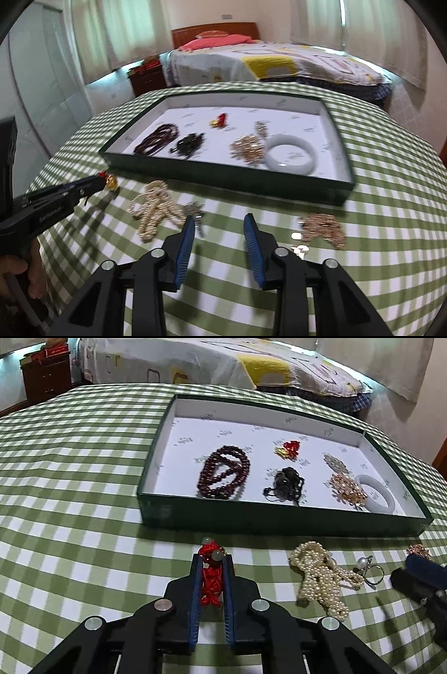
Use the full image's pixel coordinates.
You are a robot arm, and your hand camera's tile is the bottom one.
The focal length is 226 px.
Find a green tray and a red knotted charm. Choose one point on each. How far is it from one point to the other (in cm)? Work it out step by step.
Green tray: pixel (278, 523), depth ≈ 16.6 cm
Red knotted charm: pixel (211, 581), depth ≈ 11.1 cm
Difference across the image ≈ 5.7 cm
Depth difference = 16.6 − 11.1 = 5.5 cm
Straight-line distance = √(difference across the image² + depth difference²) = √(5.7² + 5.5²) = 7.9 cm
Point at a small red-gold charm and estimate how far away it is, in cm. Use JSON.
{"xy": [289, 449], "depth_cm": 26.5}
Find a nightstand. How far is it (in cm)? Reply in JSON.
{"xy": [47, 375], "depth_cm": 126.3}
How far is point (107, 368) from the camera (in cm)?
105.4
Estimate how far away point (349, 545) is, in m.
0.182
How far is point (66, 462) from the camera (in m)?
0.212
